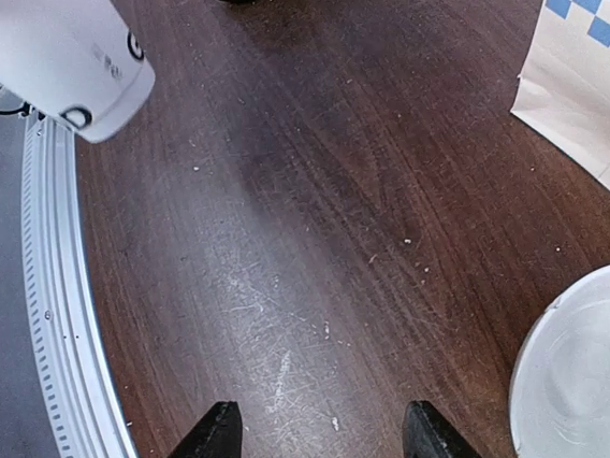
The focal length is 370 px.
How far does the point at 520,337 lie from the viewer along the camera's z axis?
0.183 meters

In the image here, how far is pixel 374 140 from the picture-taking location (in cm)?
24.6

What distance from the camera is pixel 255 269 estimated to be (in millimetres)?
253

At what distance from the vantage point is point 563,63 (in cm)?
13.9

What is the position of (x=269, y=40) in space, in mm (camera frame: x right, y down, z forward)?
(-34, -174, 307)

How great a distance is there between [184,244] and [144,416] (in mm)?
149

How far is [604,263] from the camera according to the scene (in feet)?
0.566

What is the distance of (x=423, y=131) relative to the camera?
23.5 centimetres

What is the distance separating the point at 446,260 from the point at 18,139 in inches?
24.62

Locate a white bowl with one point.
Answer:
[590, 381]

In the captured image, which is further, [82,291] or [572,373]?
[82,291]

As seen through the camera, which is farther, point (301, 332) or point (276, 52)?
point (276, 52)

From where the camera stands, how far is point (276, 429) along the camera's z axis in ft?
0.718

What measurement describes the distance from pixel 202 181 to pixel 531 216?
0.801ft

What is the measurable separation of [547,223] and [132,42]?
0.264 meters

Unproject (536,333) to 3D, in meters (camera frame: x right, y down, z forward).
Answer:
(0.098, 0.045, 0.129)

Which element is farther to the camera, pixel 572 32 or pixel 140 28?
pixel 140 28

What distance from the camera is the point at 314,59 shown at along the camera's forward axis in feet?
0.926
